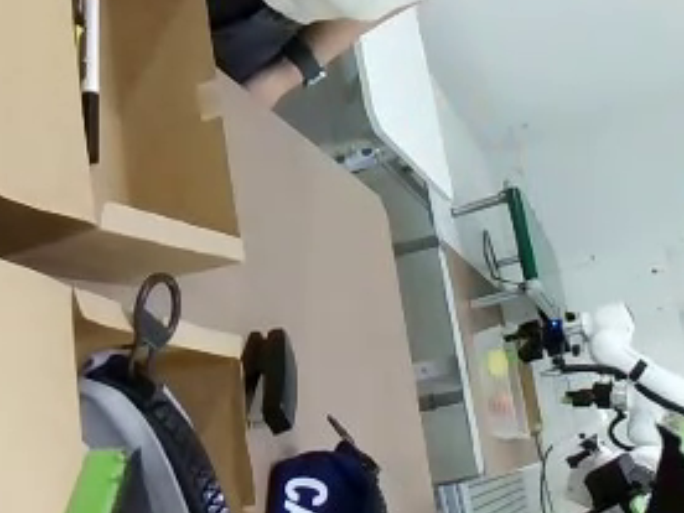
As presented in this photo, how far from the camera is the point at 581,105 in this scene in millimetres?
3860

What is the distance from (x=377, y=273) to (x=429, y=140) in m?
0.696

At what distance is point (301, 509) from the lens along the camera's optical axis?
757 mm

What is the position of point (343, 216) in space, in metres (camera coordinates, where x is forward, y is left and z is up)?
(1.109, -0.001, 0.049)

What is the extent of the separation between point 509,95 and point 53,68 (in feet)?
11.505

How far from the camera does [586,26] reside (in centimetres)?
332.8

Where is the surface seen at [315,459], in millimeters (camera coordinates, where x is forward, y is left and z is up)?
(789, 24, -182)

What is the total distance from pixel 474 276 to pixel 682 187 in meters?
1.854

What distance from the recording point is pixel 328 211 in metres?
1.057

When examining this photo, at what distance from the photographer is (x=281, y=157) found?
3.141 feet

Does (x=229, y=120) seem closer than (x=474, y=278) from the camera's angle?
Yes

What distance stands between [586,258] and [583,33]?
0.996 meters

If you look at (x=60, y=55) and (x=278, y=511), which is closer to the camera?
(x=60, y=55)

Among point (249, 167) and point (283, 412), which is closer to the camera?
point (283, 412)

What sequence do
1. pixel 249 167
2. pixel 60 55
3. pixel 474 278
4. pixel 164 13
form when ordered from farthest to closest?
pixel 474 278
pixel 249 167
pixel 164 13
pixel 60 55

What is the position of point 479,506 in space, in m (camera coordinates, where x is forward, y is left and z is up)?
(2.293, -0.361, -0.662)

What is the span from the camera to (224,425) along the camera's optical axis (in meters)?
0.568

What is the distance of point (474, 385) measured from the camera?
2.199m

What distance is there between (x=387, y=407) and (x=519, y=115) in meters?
3.008

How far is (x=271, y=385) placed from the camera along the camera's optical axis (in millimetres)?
748

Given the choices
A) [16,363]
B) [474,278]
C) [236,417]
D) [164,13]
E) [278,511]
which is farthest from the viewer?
[474,278]

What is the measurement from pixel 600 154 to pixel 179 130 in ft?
11.644

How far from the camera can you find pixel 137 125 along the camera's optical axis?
64.0 centimetres
